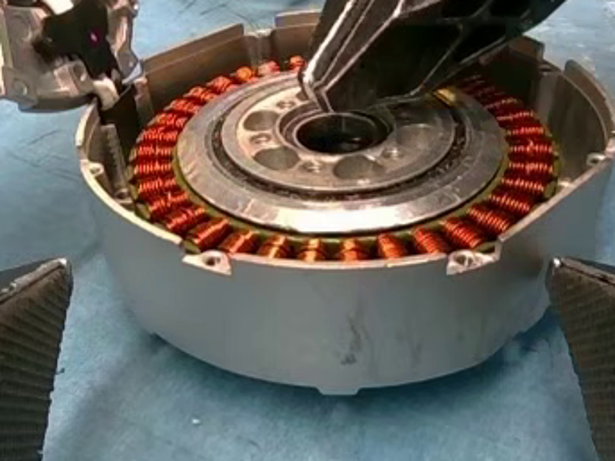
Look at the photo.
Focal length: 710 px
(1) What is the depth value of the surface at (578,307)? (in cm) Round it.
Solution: About 10 cm from the camera.
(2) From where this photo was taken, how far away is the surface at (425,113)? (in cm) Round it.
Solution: 14 cm from the camera.
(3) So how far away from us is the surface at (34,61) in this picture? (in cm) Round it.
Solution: It's roughly 12 cm from the lens.
